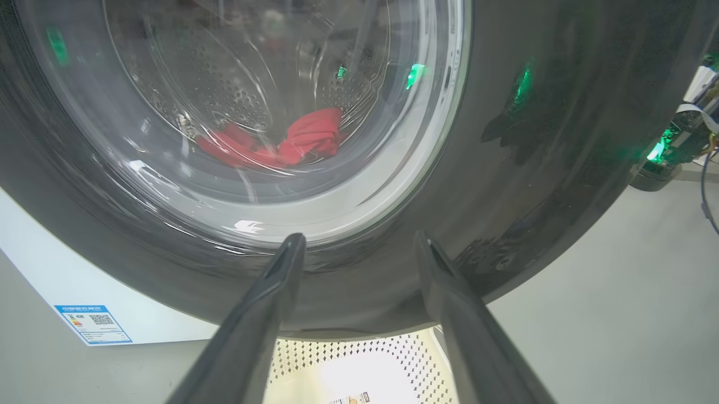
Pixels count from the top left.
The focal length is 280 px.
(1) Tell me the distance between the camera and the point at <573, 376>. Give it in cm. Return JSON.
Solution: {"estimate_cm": 52.0}
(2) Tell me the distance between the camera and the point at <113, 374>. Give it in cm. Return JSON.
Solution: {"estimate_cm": 41.9}
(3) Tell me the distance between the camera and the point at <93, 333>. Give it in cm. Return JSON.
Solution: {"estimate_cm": 40.7}
